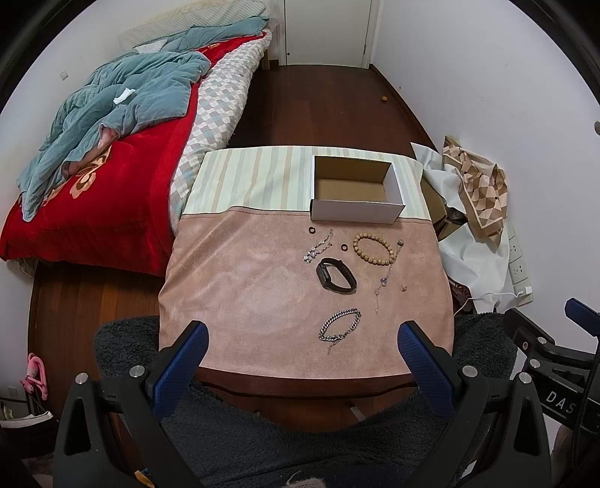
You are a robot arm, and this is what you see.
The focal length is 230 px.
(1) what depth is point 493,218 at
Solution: 64 cm
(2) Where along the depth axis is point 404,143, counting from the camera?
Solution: 125 cm
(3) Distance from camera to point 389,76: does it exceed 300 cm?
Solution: No
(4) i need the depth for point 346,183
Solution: 51 cm
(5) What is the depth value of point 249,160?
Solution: 54 cm
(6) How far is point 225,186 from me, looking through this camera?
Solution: 51 cm
